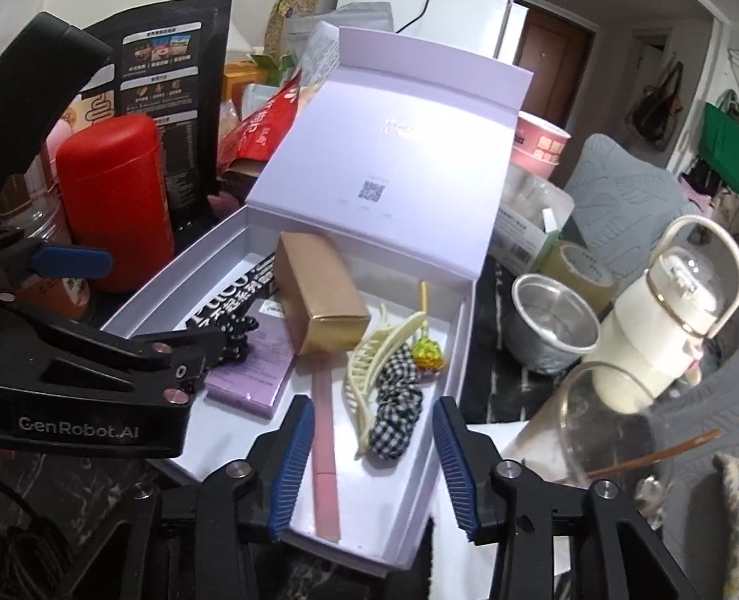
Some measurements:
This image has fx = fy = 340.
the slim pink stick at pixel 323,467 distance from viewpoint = 188 millimetres.
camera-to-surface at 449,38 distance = 666 millimetres.
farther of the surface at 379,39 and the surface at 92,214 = The surface at 379,39.
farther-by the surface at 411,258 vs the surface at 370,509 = 99 millimetres.
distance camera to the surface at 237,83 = 419 millimetres.
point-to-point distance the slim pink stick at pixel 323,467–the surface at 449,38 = 948 millimetres.
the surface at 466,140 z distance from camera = 299 millimetres.
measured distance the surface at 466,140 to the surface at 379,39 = 158 millimetres.
